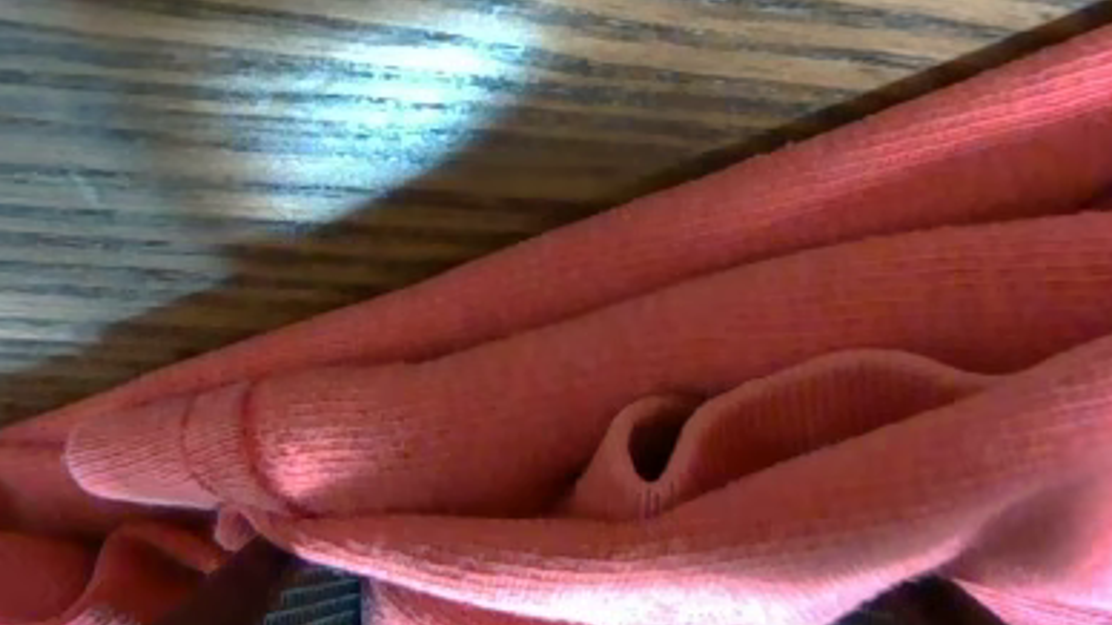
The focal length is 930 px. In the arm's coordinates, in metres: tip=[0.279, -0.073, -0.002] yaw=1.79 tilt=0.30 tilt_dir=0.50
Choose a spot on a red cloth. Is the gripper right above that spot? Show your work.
Red cloth: pixel (1061, 336)
Spot straight below the gripper: (581, 540)
Gap right in the picture ≈ 0.037 m
Gap up in the picture ≈ 0.033 m
Picture right, in the arm's axes = (cos(yaw), sin(yaw)) = (cos(1.79), sin(1.79)) = (-0.217, 0.976)
Picture up, in the arm's axes = (-sin(yaw), cos(yaw)) = (-0.976, -0.217)
Move = gap right × picture right + gap up × picture up = 0.037 × (-0.217, 0.976) + 0.033 × (-0.976, -0.217) = (-0.040, 0.029) m
Target = tip + move = (0.279, -0.073) + (-0.040, 0.029) = (0.239, -0.044) m
Distance to move = √((-0.040)² + 0.029²) = 0.049 m
Lined up (within 0.02 m)? 0.049 ≥ 0.02, so no
